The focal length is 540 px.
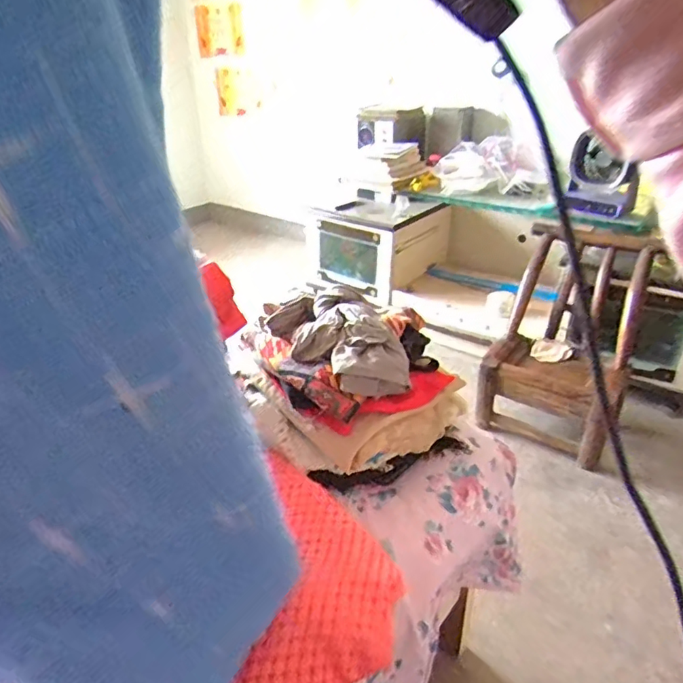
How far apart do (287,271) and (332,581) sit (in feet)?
6.267

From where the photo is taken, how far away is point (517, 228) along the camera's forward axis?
2.401 metres

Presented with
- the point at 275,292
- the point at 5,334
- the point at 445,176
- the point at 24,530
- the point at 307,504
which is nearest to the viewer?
the point at 5,334

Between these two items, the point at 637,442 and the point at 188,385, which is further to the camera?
the point at 637,442

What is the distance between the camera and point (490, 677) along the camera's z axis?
0.957 m

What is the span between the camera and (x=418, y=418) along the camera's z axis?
62.6 centimetres

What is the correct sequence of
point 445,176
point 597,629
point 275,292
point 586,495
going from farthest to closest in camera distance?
1. point 275,292
2. point 445,176
3. point 586,495
4. point 597,629

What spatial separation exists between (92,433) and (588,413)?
4.482 feet

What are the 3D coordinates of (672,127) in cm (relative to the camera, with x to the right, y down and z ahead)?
(10.2, -6.6, 16.7)

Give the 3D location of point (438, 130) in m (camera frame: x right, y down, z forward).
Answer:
(0.380, -0.825, 2.111)

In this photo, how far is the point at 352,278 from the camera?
221.4 centimetres

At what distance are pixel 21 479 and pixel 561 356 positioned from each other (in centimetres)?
155.2

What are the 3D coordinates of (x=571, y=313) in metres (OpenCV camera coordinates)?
(0.692, -0.085, 1.626)

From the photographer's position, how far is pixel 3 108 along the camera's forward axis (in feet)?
0.501

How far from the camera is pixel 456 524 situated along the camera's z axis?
2.019 ft

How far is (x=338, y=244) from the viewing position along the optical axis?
2.164 metres

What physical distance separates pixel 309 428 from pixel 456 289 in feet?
5.223

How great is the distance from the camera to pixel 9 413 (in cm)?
19.0

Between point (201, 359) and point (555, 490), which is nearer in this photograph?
point (201, 359)

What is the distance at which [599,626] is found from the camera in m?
1.070

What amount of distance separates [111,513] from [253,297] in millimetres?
2174

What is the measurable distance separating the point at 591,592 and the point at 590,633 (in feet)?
0.294

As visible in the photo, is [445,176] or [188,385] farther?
[445,176]
